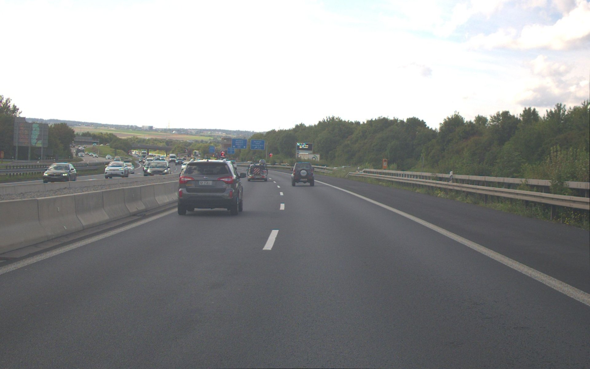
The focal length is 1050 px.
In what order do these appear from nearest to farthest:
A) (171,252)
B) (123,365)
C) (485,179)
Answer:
(123,365) → (171,252) → (485,179)

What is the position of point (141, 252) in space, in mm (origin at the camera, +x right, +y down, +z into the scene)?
(-2604, 1230, 18129)

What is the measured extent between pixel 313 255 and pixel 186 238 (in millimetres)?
4915

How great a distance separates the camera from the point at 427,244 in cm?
2026

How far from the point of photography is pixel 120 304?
11.6 metres

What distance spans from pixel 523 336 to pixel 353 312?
2159 millimetres

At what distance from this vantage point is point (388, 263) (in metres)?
16.4

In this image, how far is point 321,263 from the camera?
1645 cm

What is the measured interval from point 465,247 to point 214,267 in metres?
5.71

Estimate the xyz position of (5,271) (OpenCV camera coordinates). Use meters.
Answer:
(-4.07, 1.28, 14.93)

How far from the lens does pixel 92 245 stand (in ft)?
65.4

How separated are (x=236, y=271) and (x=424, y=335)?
5.87m

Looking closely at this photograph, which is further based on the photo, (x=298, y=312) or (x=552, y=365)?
(x=298, y=312)

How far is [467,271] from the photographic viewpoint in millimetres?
15187

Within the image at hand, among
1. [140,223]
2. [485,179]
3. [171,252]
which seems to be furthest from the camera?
[485,179]

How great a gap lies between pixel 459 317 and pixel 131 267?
656 centimetres

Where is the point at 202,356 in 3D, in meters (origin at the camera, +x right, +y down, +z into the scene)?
(-0.72, 1.40, 8.43)

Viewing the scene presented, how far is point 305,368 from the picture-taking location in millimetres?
7952

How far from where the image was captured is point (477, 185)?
1865 inches

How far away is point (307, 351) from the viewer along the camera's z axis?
8728 mm

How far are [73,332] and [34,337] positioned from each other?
43 centimetres

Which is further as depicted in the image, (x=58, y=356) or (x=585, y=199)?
(x=585, y=199)

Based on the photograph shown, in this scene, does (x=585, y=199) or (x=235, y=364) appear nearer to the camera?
(x=235, y=364)
